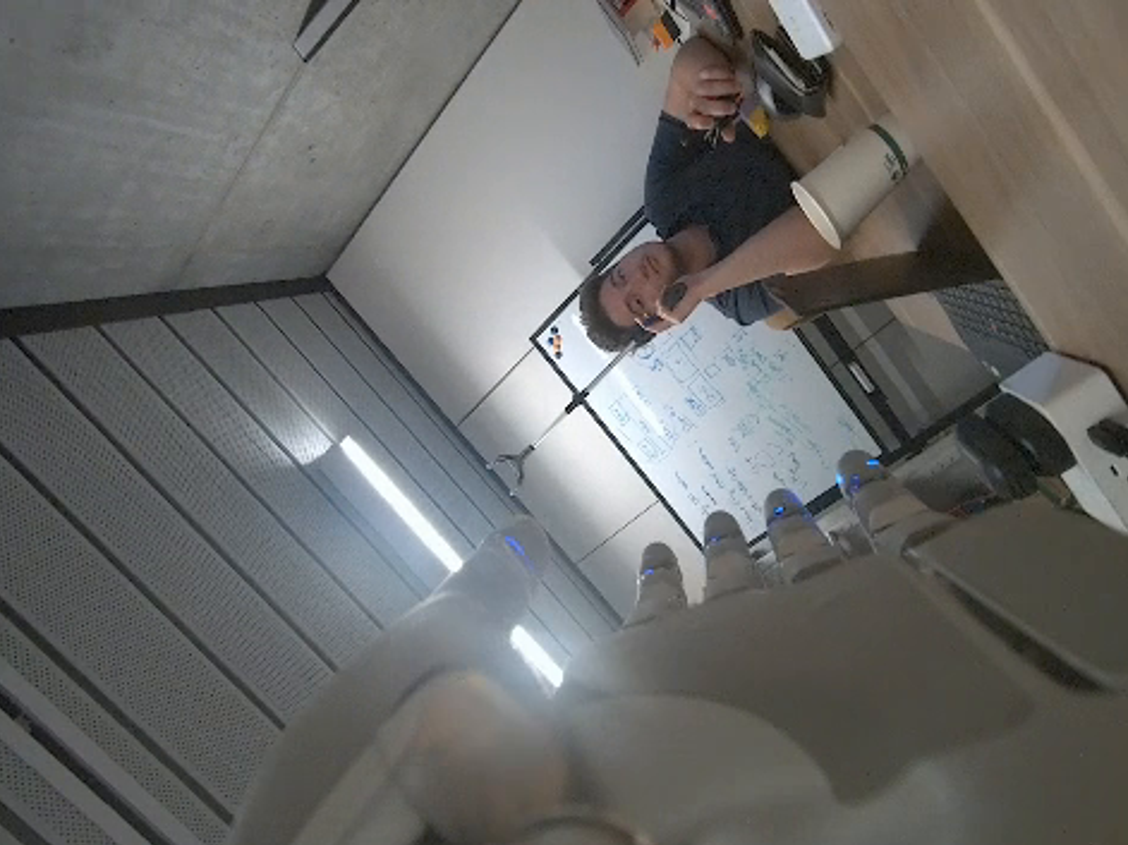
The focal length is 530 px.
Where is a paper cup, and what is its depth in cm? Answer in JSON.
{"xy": [860, 171], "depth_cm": 56.3}
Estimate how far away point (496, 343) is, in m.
2.50
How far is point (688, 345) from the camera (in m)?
2.06
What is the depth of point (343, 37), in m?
1.46
